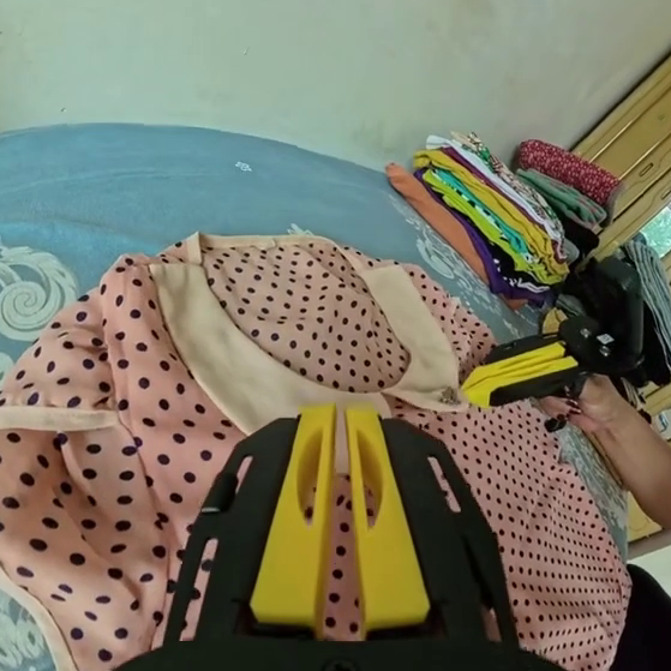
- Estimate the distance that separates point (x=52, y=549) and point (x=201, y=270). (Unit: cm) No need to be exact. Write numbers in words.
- twenty-five centimetres
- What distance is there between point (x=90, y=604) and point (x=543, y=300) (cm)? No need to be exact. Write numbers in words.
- one hundred twelve centimetres
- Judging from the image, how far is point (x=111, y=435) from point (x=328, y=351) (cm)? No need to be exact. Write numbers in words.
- twenty-one centimetres
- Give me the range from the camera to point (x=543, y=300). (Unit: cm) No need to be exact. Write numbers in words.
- ninety centimetres
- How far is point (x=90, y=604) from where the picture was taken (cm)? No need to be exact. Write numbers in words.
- ten centimetres
